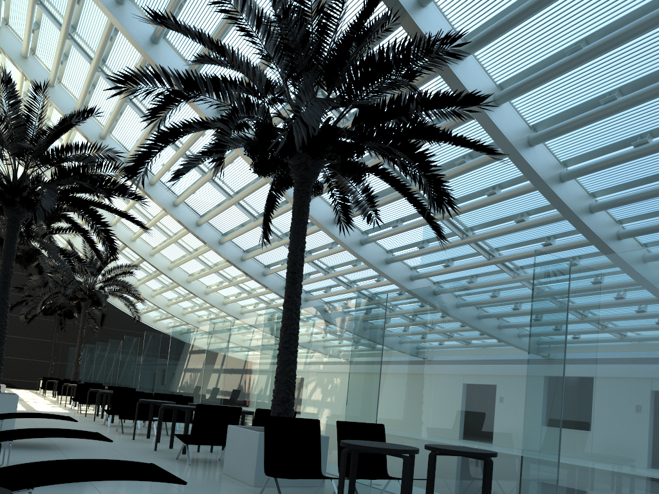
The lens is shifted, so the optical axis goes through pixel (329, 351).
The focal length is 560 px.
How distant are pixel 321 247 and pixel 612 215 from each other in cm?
856

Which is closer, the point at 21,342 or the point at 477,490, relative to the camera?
the point at 477,490

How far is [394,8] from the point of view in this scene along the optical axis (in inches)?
320

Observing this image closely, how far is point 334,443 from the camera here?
27.7 feet

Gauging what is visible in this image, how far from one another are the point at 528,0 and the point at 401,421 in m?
6.09

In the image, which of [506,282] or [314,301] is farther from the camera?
[314,301]

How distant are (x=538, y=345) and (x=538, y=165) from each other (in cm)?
567

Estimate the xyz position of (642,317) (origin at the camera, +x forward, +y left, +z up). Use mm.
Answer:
(4707, -2627, 285)

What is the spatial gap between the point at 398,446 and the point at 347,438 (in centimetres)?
180

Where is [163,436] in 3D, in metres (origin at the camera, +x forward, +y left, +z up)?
(11.93, 3.52, -1.81)

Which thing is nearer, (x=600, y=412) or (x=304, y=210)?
(x=600, y=412)

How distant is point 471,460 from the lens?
610 cm

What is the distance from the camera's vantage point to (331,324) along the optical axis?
29.3 feet

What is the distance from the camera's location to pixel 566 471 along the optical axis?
5122 millimetres

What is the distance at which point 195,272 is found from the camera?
80.5 ft

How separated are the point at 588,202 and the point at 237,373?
7610 mm

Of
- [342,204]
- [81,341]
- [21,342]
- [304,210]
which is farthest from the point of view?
[21,342]

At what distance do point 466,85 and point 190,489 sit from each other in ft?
23.5

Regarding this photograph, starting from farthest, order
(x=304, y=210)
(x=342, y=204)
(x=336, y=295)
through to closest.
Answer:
(x=336, y=295)
(x=342, y=204)
(x=304, y=210)

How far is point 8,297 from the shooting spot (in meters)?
10.8

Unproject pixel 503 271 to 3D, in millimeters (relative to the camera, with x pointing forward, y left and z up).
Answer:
(13706, -4252, 1961)

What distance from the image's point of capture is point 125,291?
23658 mm

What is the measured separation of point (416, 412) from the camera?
22.8ft
